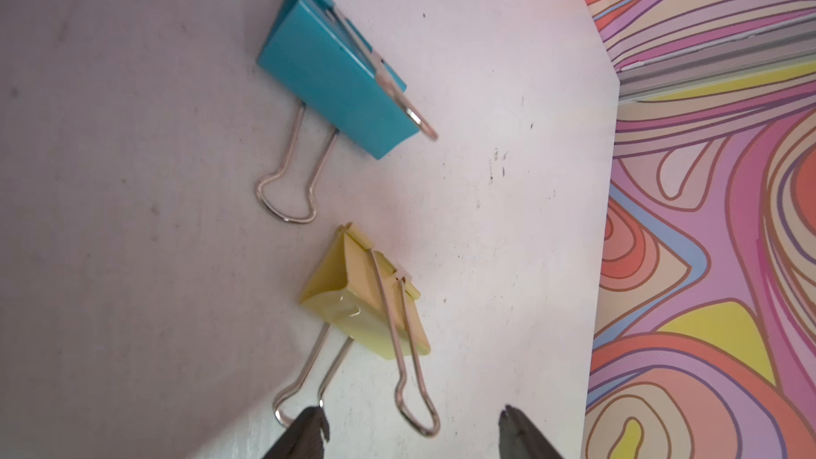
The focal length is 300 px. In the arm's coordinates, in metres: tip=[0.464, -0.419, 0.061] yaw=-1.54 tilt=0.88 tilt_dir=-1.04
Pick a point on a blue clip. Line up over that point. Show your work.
Blue clip: at (317, 53)
Going straight down, the gripper lands at: (335, 379)
Error right in the picture ≈ -0.018 m
Error up in the picture ≈ 0.106 m
Picture right, in the arm's axes = (cos(yaw), sin(yaw)) = (cos(-1.54), sin(-1.54)) = (0.031, -1.000)
Picture up, in the arm's axes = (-sin(yaw), cos(yaw)) = (1.000, 0.031)
Move = error right × picture right + error up × picture up = -0.018 × (0.031, -1.000) + 0.106 × (1.000, 0.031) = (0.105, 0.021) m
New position = tip + move = (0.464, -0.419) + (0.105, 0.021) = (0.569, -0.398) m
Length of the move = √(0.105² + 0.021²) = 0.107 m
Lined up already (within 0.02 m)? 0.107 ≥ 0.02, so no
